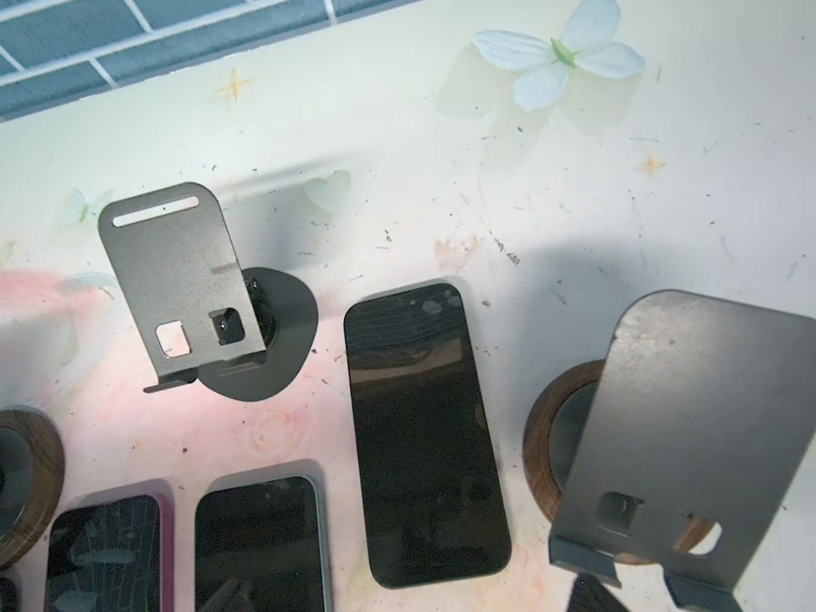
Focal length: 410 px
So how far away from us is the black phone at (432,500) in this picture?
21.2 centimeters.
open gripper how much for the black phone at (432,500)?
7.1 centimeters.
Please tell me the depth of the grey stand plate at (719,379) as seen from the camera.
13.9 centimeters.
